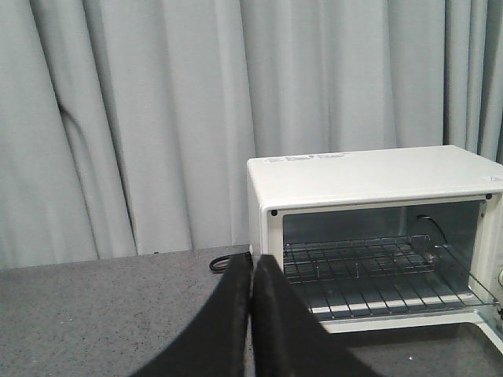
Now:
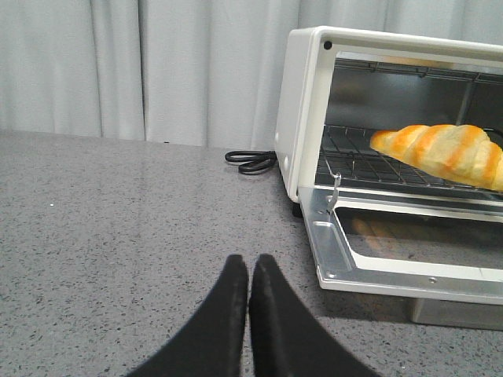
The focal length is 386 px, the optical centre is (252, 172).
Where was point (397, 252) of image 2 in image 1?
hidden
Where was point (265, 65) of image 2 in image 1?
[232, 175]
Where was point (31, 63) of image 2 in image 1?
[26, 207]
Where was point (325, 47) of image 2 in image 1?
[272, 214]
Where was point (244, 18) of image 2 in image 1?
[208, 140]
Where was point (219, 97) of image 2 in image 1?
[197, 206]
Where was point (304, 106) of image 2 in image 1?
hidden
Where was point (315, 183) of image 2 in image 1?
hidden
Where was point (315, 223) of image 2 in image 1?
hidden
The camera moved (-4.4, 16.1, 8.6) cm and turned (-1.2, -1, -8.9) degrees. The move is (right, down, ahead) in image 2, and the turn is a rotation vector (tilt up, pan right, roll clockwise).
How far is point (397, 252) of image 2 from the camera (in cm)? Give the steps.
Match in image 1: hidden, so can't triangulate
Depth ≈ 38.6 cm
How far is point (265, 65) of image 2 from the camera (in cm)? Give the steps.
Match in image 1: (232, 175)
Lens distortion: small
With the camera's turn undone = (232, 175) rotated by (1.2, 1, 8.9) degrees = (239, 164)
Shift in y = 164 − 65 = 99 px
Pixels from centre = 164 − 172 = -8 px
Depth = (focal length × move down − pixels from centre × move ahead) ÷ shift = (386 × 16.1 − (-8) × 8.6) ÷ 99 = (6214.6 − (-68.8)) ÷ 99 = 6283.4 ÷ 99 = 63.5 cm
